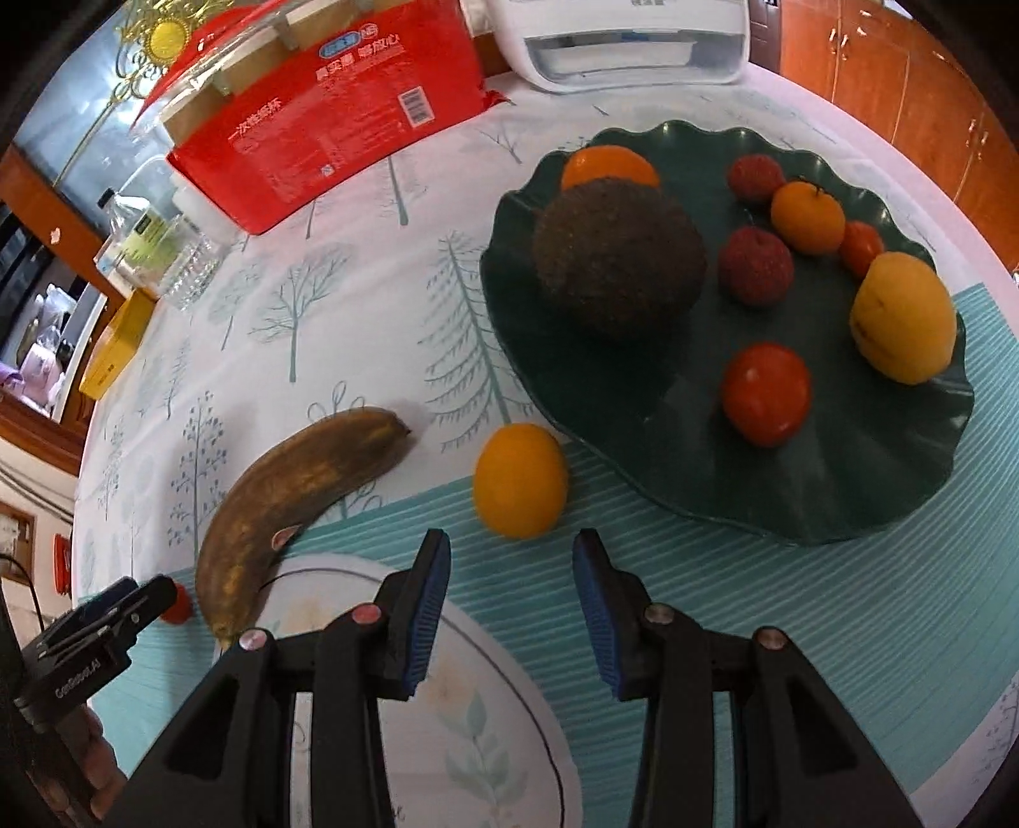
With y growing downward, would a filter keeping objects whose y is greater than the y of the brown banana keep the small orange fruit at pixel (x=808, y=216)?
no
If I put my fingers on the right side of the brown banana, from the camera's view, are they between the brown banana and the small orange fruit at pixel (x=808, y=216)?
yes
If fog creeps into the image from the top edge, which of the brown banana or the small orange fruit at pixel (x=808, y=216) is swallowed first?
the small orange fruit
If someone named the wrong side of the small orange fruit at pixel (x=808, y=216) for the brown banana from the camera's view, which side would the error say: left or right?
right
